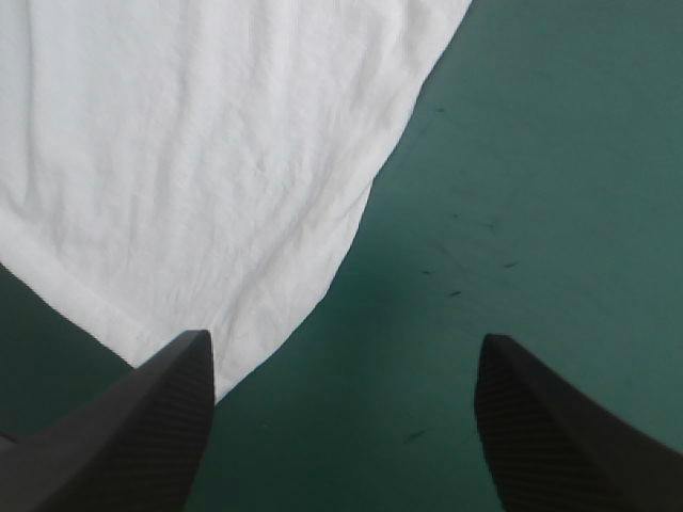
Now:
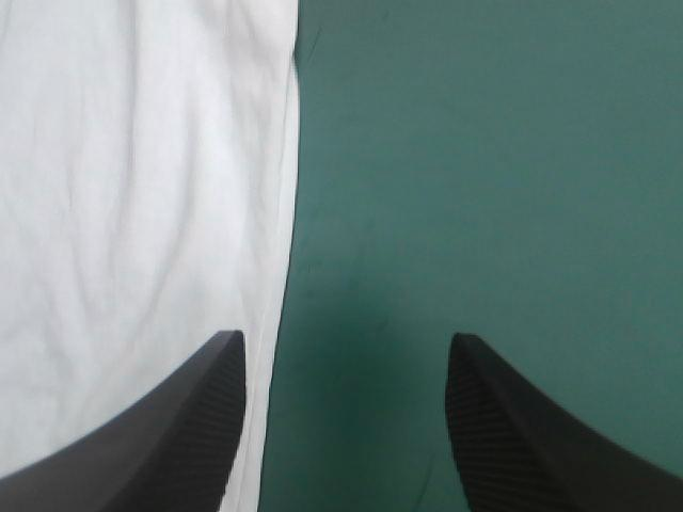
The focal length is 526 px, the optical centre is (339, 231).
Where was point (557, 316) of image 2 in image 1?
[670, 307]
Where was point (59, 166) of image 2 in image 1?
[265, 17]
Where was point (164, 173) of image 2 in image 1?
[362, 57]
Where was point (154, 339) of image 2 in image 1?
[309, 207]
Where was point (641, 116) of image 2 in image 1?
out of view
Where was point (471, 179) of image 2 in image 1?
[642, 158]
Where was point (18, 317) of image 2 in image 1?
[194, 146]
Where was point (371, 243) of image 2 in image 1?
[527, 187]
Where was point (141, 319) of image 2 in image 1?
[302, 185]
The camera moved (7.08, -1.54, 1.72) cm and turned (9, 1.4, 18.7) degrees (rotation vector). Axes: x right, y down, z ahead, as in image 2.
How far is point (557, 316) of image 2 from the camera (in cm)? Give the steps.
Match in image 1: (670, 307)
Lens distortion: small
Without the rotation = (670, 307) rotated by (-9, -1.4, -18.7) degrees = (679, 280)
Shift in x = 679 − 557 = 122 px
Pixels from centre = 679 − 339 = 340 px
Depth = (focal length × move right − pixels from centre × move ahead) / shift = (526 × 7.08 − 340 × 1.72) / 122 = (3724.08 − 584.8) / 122 = 3139.28 / 122 = 25.7 cm
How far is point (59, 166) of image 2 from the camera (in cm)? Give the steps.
Match in image 1: (265, 17)
Lens distortion: small
Without the rotation = (265, 17) rotated by (-9, -1.4, -18.7) degrees = (206, 141)
Shift in x = 206 − 59 = 147 px
Pixels from centre = 206 − 339 = -133 px
Depth = (focal length × move right − pixels from centre × move ahead) / shift = (526 × 7.08 − (-133) × 1.72) / 147 = (3724.08 − (-228.76)) / 147 = 3952.84 / 147 = 26.9 cm
